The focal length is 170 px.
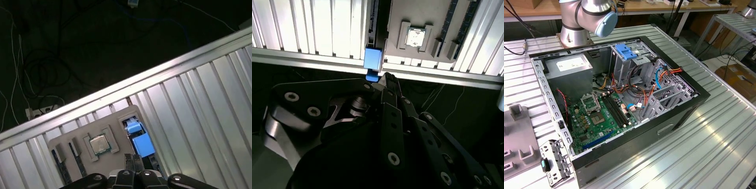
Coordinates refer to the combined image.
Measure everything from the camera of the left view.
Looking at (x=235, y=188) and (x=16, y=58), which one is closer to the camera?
(x=235, y=188)

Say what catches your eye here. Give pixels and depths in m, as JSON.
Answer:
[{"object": "desk", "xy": [191, 103], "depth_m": 0.372}, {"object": "disk", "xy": [142, 143], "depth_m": 0.209}]

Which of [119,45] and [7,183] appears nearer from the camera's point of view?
[7,183]

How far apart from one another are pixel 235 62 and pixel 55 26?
46.58 inches

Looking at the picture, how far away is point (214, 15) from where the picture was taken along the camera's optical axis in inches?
48.66

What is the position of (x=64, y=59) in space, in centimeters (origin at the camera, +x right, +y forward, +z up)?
(-43.4, 119.5, 25.1)

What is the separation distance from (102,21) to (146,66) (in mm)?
449

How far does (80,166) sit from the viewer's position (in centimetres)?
33.9

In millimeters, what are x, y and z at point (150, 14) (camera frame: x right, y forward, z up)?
(176, 1215, 571)

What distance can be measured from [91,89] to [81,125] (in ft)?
2.773

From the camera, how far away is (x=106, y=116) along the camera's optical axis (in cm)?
36.1

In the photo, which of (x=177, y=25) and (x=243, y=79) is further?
(x=177, y=25)

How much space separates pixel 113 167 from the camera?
0.356m

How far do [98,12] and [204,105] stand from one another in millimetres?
1090

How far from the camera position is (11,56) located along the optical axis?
1.199m

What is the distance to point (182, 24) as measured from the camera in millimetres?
1222

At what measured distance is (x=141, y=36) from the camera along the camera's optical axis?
120.9 cm

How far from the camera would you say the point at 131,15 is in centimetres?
121.1
